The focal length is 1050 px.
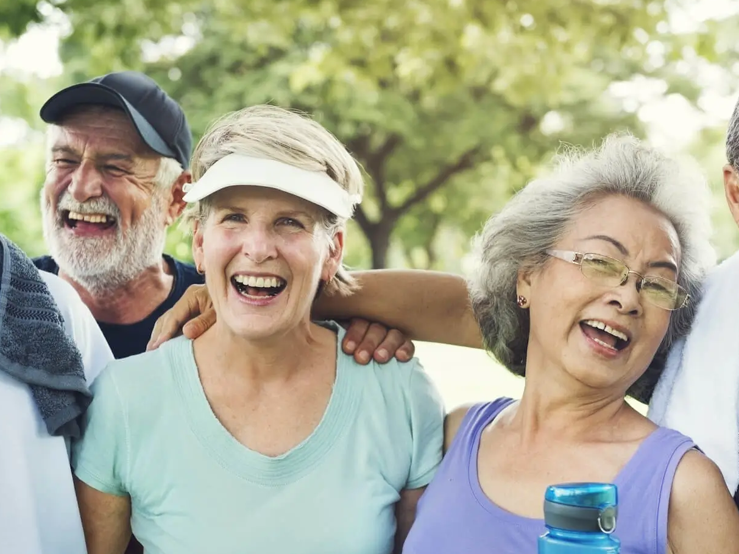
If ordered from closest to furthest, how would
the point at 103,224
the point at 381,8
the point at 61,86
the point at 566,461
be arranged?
the point at 566,461 < the point at 103,224 < the point at 381,8 < the point at 61,86

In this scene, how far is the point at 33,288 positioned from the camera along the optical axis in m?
2.67

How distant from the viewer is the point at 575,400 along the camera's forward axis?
8.32 feet

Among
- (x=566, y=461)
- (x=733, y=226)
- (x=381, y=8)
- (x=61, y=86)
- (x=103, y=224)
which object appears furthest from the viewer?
(x=733, y=226)

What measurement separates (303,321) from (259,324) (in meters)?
0.22

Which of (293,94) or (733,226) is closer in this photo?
(293,94)

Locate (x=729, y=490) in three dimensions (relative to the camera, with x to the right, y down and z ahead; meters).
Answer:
(0.85, 0.51, 2.50)

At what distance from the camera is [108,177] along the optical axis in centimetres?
363

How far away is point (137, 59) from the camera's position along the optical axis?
8331 mm

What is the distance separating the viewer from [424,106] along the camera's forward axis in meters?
17.7

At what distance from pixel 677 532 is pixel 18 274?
1708 mm

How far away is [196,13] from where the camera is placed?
54.2ft

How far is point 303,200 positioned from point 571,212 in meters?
0.66

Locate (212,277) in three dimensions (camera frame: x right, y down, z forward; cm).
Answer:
(-39, 0, 258)

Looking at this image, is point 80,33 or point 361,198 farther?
point 80,33

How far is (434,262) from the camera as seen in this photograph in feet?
84.4

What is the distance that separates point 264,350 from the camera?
2.64 metres

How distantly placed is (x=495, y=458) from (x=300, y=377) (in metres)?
0.53

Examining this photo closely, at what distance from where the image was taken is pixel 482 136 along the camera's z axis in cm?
1754

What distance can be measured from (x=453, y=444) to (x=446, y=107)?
1556cm

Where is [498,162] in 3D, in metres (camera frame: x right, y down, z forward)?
(2.31, -2.07, 18.97)

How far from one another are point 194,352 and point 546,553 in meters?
1.34

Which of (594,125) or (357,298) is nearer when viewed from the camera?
(357,298)
